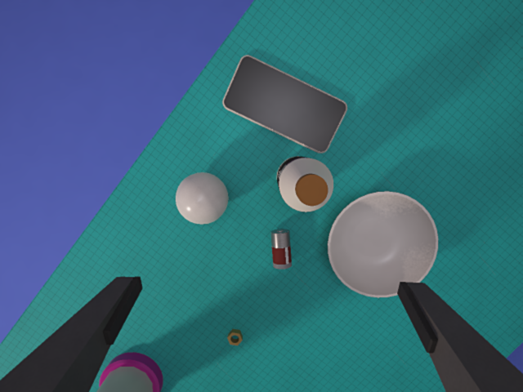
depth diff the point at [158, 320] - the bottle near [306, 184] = 174mm
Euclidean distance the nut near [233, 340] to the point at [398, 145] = 364mm
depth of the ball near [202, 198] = 380mm
